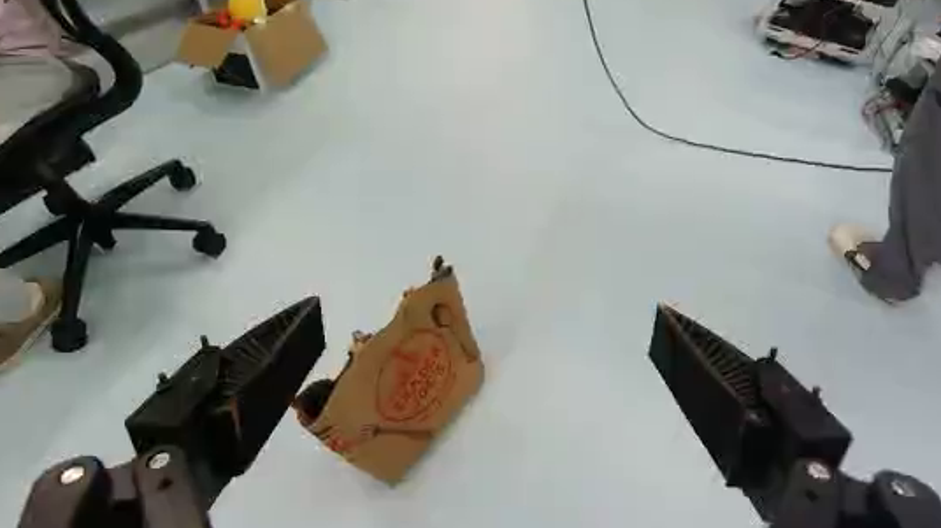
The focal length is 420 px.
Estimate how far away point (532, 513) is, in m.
0.822
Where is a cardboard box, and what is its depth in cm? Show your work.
Pixel: (411, 376)
Opposite edges: (336, 452), (466, 314)
Size in pixels = sqrt((466 - 336)**2 + (452 - 314)**2) = 190 px
Actual size ~ 33.5 cm
Depth = focal length * actual size / size in pixels = 420 * 33.5 / 190 = 74.1 cm
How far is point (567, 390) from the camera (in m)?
0.999
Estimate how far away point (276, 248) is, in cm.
128.9
